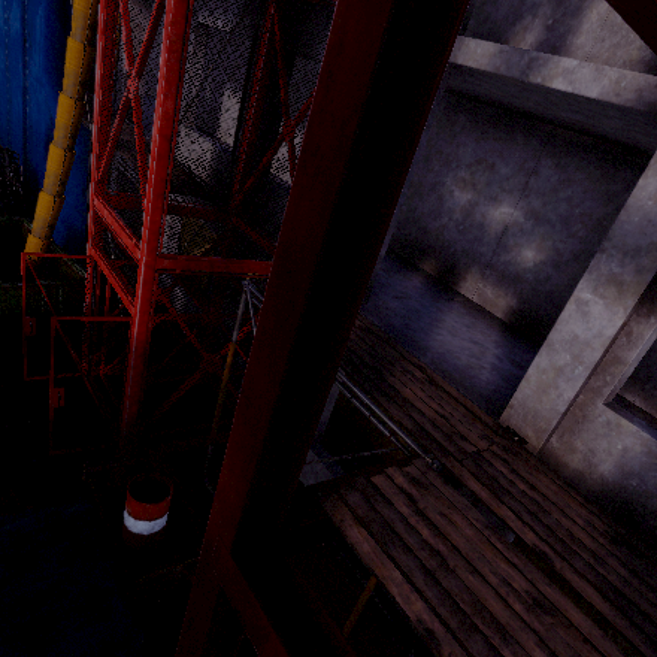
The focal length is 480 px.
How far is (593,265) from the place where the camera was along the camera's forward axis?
492 centimetres

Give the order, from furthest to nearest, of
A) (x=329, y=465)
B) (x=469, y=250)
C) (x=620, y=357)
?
(x=469, y=250) > (x=329, y=465) > (x=620, y=357)

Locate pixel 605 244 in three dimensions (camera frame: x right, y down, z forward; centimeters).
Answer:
(284, -84, 483)

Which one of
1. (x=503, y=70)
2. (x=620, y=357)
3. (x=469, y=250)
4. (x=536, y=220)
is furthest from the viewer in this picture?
(x=469, y=250)

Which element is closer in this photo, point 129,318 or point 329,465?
point 129,318

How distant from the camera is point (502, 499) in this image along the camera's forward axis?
13.9 ft

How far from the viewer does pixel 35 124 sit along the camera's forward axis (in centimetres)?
1757

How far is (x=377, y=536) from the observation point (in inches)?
134

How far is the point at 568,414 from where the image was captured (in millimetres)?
5242

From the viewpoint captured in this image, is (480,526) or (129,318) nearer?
(480,526)

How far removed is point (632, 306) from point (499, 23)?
834cm

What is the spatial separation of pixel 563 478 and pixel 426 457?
1646 millimetres

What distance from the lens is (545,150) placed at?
957 cm

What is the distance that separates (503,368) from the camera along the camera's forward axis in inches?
308

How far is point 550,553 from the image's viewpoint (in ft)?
12.3

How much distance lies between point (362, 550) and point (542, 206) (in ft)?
28.0

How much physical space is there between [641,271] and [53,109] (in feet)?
45.7

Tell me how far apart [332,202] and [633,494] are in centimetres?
470

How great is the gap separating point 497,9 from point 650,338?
8.73m

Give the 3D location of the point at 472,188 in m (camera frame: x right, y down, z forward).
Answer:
(3.26, -3.06, 10.89)

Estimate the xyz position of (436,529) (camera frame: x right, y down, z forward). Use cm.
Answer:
(89, 164, 368)

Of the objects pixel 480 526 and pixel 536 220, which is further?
pixel 536 220

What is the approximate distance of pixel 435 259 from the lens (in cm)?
1173
